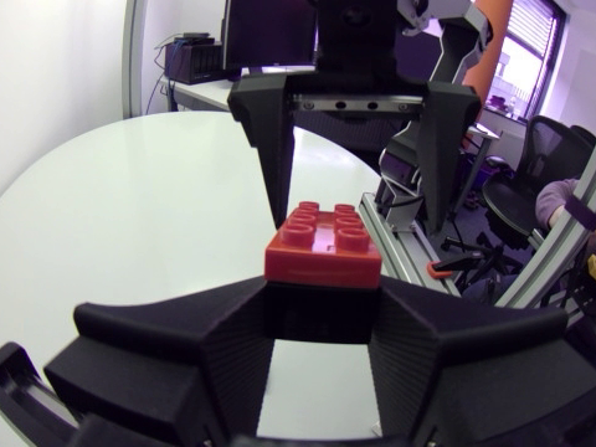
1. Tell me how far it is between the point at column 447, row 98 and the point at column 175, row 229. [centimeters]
Approximately 42.8 cm
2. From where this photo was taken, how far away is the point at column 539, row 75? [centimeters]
Approximately 229.4 cm
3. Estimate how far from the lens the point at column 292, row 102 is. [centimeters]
Approximately 15.8 cm
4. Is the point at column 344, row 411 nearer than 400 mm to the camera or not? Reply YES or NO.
YES
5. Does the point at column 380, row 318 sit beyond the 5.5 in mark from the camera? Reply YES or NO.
NO
